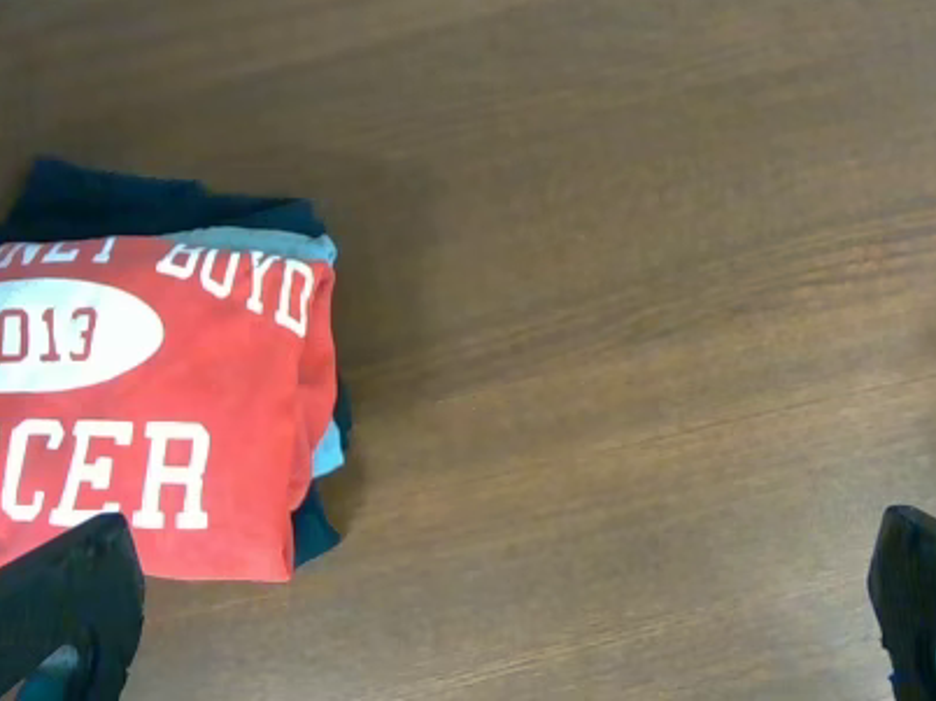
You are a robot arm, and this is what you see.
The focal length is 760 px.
**Question:** Forward distance along the approach axis, fingertips to the pale grey garment at (289, 245)? (in mm) Use a full sentence.
**Answer:** In the gripper's forward direction, the gap from the tips to the pale grey garment at (289, 245) measures 345 millimetres.

